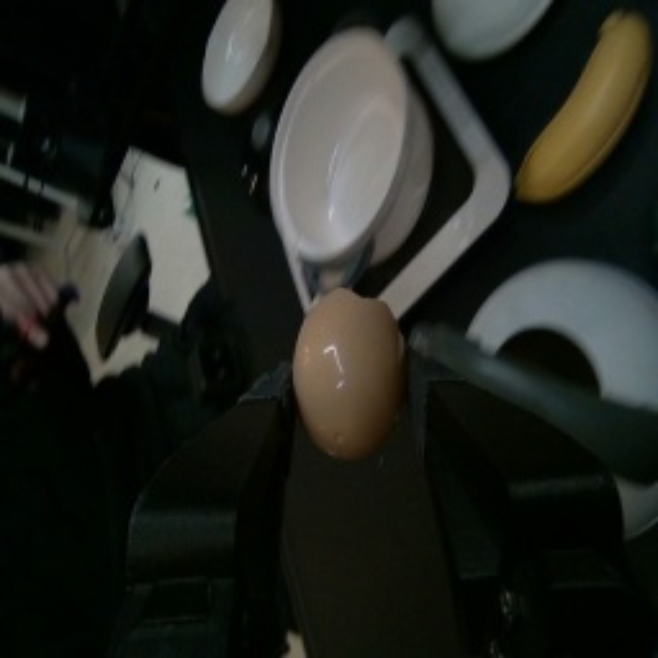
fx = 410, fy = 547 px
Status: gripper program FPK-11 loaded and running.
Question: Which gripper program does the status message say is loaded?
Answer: FPK-11

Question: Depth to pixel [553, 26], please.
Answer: Its depth is about 11.1 inches.

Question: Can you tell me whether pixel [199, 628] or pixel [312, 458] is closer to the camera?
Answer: Pixel [199, 628] is nearer.

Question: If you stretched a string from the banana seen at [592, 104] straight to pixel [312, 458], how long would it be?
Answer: The distance is about 11.8 inches.

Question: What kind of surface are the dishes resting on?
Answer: A dark tabletop

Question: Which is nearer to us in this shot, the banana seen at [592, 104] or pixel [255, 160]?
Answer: The banana seen at [592, 104] is closer to the camera.

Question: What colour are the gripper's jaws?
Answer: The gripper's jaws are black.

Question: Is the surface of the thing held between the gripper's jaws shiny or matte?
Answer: It looks smooth and shiny, with a bright reflection on it.

